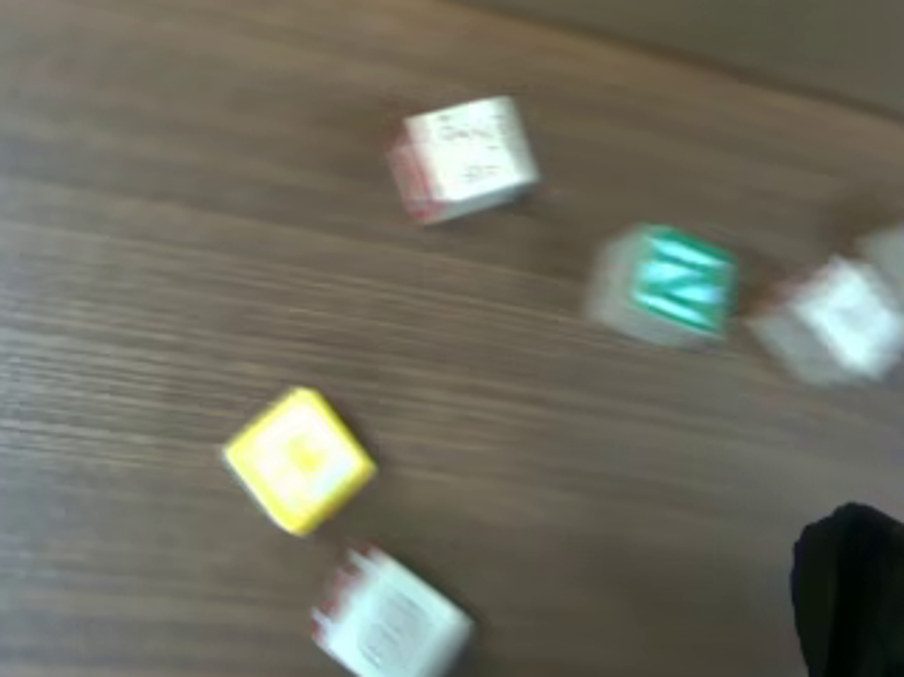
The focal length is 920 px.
* **the yellow cube at (296, 456) L-R distance from jaws:** left by 0.023 m
* **the white cube at (464, 164) L-R distance from jaws:** right by 0.027 m
* **end effector advance needed to reach the white cube at (464, 164):** 0.198 m
